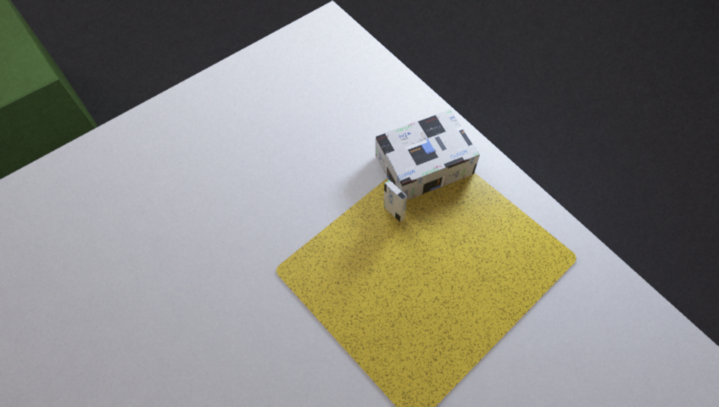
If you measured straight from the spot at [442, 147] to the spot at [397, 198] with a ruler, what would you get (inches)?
~4.9 in.
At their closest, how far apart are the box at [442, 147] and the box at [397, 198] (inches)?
~0.6 in.
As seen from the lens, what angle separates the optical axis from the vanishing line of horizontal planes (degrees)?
~61 degrees.
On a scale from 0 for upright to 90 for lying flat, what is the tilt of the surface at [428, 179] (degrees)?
~1 degree.
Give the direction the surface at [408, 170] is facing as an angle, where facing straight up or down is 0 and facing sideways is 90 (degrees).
~0 degrees.
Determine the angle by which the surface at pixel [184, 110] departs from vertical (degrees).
~90 degrees.
